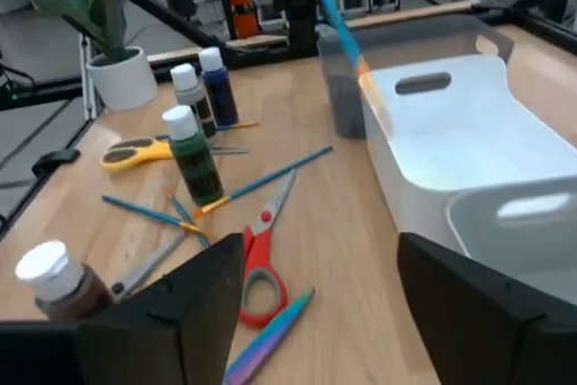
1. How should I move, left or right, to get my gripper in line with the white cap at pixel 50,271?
Left
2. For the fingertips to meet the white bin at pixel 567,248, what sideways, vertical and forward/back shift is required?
Right 180mm, down 69mm, forward 114mm
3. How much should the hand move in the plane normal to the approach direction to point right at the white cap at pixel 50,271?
Left 134mm, down 55mm
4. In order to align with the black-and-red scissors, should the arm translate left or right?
Left
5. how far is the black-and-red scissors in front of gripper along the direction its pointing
145mm
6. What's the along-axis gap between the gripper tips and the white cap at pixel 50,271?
66mm
